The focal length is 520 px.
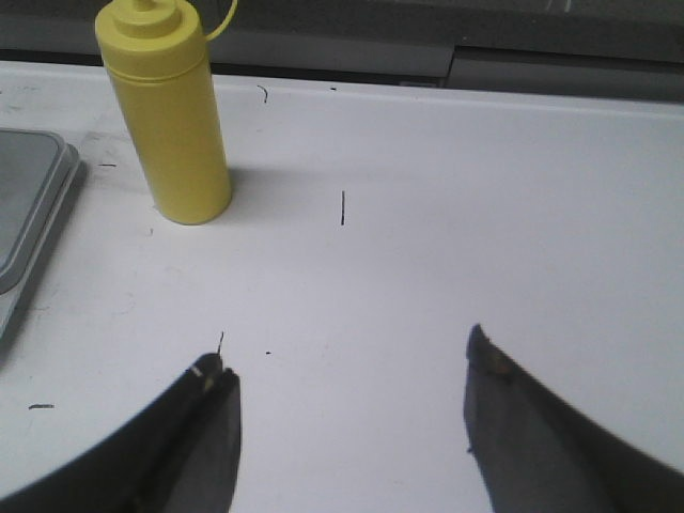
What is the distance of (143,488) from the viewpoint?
67 millimetres

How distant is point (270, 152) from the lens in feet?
1.586

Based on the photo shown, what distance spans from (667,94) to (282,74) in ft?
1.313

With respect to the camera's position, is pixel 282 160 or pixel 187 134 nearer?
pixel 187 134

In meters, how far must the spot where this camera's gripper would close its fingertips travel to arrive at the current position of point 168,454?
0.049

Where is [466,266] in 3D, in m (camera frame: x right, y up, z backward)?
(0.103, -0.018, -0.423)

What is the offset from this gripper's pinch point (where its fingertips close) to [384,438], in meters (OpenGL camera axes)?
(0.026, -0.094, -0.225)

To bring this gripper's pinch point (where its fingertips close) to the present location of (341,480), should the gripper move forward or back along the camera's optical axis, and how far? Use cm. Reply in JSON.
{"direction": "forward", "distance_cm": 20.9}

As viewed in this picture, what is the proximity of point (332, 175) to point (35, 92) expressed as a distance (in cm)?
30.0

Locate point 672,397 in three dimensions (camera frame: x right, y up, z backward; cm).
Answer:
(23.1, -10.6, -36.7)

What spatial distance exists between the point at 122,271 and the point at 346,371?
0.186 m

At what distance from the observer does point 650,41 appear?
484 mm

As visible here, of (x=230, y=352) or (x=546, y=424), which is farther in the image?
(x=230, y=352)

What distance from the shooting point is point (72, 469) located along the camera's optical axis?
0.071m

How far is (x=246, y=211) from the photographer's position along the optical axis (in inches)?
17.41

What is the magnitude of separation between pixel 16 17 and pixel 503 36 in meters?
0.453

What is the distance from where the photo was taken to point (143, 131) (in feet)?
1.130

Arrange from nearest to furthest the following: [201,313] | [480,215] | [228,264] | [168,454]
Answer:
1. [168,454]
2. [201,313]
3. [228,264]
4. [480,215]

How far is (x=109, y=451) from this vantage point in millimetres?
75

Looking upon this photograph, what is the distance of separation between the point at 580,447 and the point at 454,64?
0.509 m

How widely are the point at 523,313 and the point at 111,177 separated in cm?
35.5

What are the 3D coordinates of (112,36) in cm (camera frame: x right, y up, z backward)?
(-12.8, 11.8, -30.2)

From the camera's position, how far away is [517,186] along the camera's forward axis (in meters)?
0.475

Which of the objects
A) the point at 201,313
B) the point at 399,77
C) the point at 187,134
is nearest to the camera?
the point at 187,134

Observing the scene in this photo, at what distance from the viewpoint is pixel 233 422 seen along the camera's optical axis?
10.9 centimetres

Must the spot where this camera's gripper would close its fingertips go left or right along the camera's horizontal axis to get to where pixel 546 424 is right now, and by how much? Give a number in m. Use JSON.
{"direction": "right", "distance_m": 0.028}

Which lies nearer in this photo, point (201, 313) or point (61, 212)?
point (201, 313)
